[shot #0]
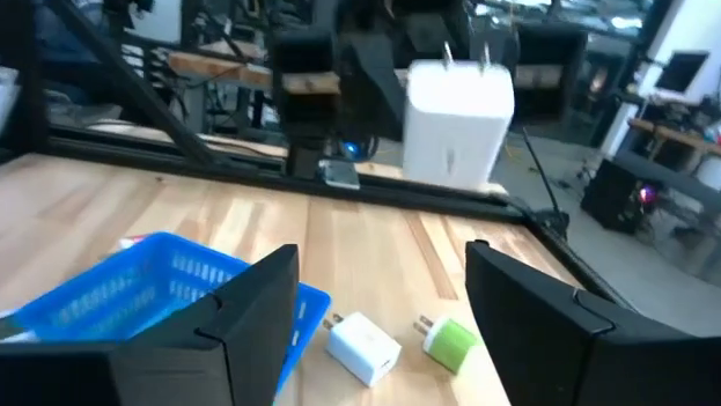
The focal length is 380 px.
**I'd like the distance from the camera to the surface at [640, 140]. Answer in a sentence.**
The range from the camera to the surface at [640, 140] is 327.5 centimetres.

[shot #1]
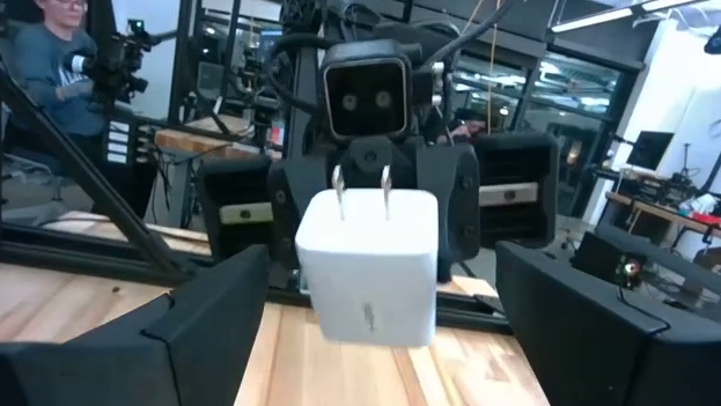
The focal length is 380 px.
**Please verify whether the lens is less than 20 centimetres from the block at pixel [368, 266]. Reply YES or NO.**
YES

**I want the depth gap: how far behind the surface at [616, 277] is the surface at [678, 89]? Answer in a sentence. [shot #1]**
The depth offset of the surface at [678, 89] relative to the surface at [616, 277] is 105.2 centimetres.

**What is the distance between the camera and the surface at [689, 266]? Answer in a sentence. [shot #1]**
The distance from the camera to the surface at [689, 266] is 264.4 centimetres.

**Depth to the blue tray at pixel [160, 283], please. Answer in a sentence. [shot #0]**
From where the picture was taken, the blue tray at pixel [160, 283] is about 30.2 centimetres away.

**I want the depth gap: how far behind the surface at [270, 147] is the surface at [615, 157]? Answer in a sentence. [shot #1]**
Taking the surface at [270, 147] as the reference, the surface at [615, 157] is farther away by 250.0 centimetres.

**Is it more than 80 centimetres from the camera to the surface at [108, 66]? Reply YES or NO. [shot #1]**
YES

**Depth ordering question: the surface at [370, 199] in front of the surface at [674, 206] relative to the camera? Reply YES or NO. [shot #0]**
YES

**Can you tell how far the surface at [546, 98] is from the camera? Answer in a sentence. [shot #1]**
The estimated depth of the surface at [546, 98] from the camera is 463.0 centimetres.

